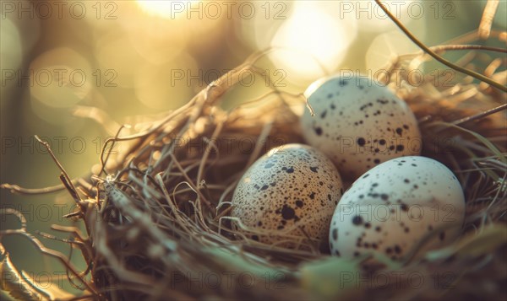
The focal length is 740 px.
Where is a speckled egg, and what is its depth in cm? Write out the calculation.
Pixel: (399, 210)
Opposite edges: (329, 233), (461, 190)
Size in pixels = √((461 - 329)² + (233 - 190)²) = 139 px
Physical size ≈ 3.1 cm
Distance from the camera = focal length × physical size / size in pixels = 740 × 3.1 / 139 = 16.5 cm
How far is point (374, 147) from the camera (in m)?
0.197
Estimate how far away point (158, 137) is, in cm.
20.2
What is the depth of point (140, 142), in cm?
20.3
